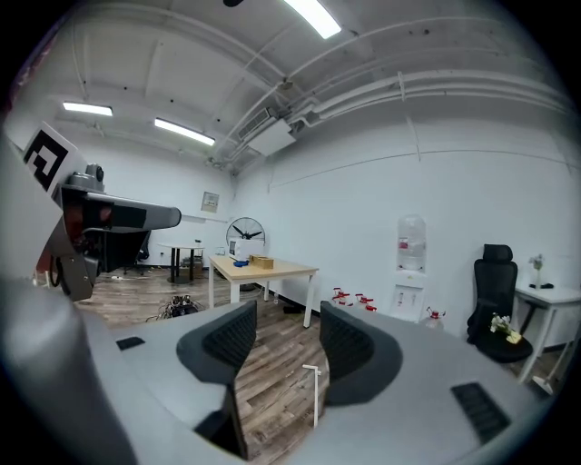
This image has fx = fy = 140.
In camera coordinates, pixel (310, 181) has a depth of 7ft.
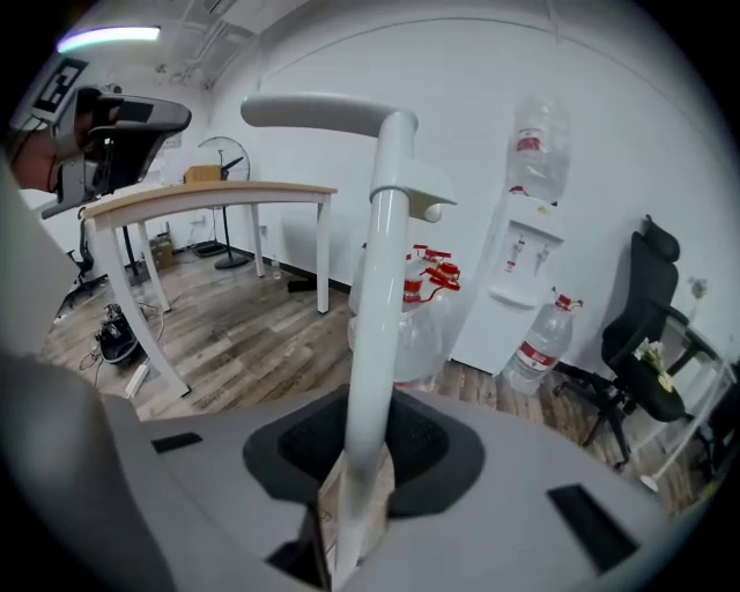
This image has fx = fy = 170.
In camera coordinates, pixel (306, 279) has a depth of 5ft.
